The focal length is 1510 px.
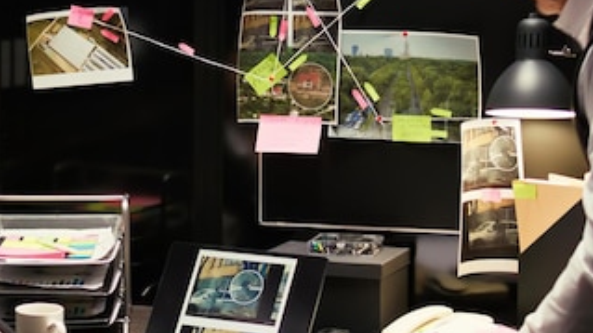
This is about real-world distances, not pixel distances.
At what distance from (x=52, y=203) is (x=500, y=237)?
0.86 metres

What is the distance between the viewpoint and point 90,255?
279 cm

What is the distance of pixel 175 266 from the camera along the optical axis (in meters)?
2.76

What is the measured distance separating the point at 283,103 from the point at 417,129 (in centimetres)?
28

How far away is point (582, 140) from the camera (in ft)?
7.00

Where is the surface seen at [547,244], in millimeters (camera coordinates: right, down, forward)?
(443, 138, 2673)

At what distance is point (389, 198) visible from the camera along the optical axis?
3043 mm

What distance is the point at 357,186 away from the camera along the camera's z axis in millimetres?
3058

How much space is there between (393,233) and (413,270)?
3.3 inches

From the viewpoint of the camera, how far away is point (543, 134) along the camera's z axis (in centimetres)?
285

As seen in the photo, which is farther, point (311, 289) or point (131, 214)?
point (131, 214)

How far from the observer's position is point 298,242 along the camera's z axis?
10.0 feet

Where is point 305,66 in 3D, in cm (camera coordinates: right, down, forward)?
(2, -20, 305)

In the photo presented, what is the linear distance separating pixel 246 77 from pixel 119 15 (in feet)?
0.95

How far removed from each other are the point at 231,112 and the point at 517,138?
605 millimetres

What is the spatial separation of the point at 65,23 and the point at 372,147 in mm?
679

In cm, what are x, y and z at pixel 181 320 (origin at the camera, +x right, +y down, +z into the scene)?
(-21, 28, 271)

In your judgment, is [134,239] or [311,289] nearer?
[311,289]

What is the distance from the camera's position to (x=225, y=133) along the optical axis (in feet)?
10.2

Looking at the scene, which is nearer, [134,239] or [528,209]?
[528,209]

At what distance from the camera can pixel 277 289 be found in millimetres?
2666
